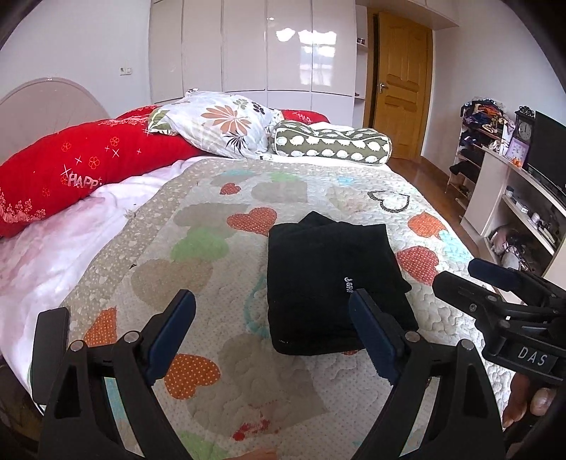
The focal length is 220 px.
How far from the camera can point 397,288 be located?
0.232 meters

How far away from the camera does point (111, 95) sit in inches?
48.07

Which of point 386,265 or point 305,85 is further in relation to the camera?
point 305,85

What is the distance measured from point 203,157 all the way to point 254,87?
154.2 cm

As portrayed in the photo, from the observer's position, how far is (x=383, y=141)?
619 millimetres

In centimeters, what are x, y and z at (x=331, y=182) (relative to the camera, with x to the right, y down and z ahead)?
(15.4, -12.8, 54.3)

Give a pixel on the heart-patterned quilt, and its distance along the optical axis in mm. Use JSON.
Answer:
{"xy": [198, 269], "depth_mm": 301}

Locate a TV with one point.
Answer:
(549, 154)

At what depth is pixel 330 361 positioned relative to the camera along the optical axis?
19.4 centimetres

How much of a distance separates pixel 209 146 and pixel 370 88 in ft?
8.376

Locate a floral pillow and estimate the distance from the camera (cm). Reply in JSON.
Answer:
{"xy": [219, 124], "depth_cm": 63.9}

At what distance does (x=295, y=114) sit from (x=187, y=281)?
1090 mm

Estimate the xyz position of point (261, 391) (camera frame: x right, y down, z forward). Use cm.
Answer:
(-1.0, 15.3, 16.9)

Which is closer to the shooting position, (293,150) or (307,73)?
(293,150)

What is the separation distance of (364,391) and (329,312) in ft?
0.318

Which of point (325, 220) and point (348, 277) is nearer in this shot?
point (348, 277)

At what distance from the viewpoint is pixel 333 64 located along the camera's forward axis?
157.7 cm

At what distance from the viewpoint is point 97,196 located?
530mm

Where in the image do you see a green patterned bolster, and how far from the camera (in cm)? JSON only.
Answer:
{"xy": [333, 147], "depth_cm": 65.5}

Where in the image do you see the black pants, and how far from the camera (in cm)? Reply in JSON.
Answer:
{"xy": [329, 276], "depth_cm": 24.4}

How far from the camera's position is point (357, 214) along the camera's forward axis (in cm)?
41.7

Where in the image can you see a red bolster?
(71, 173)

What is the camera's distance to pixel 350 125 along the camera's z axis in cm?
194.1
